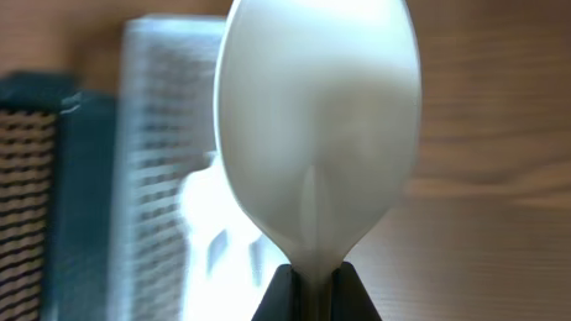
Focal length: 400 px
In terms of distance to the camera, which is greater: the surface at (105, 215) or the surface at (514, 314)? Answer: the surface at (105, 215)
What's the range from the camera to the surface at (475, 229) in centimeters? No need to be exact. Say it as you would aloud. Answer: thirty-two centimetres
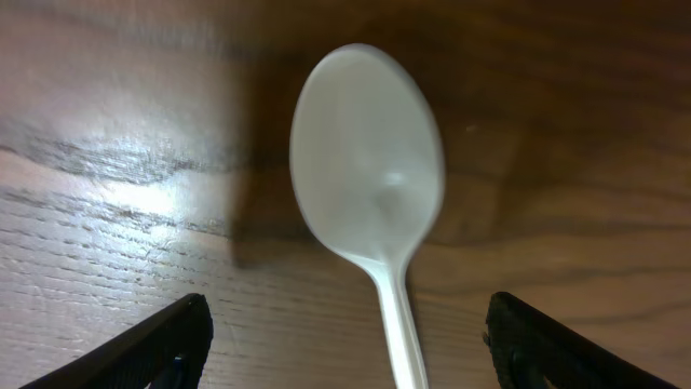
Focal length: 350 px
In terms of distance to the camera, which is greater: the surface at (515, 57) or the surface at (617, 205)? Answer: the surface at (617, 205)
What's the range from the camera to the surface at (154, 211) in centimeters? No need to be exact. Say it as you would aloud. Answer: ten centimetres
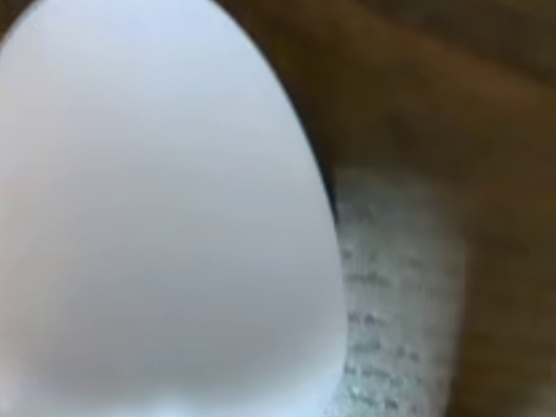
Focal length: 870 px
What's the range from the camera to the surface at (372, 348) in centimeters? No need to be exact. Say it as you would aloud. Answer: nine centimetres
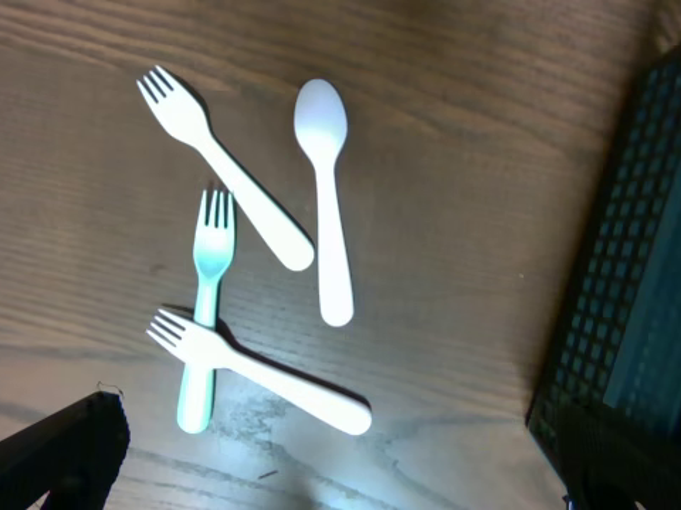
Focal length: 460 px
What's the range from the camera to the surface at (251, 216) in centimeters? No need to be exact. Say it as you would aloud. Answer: thirty centimetres
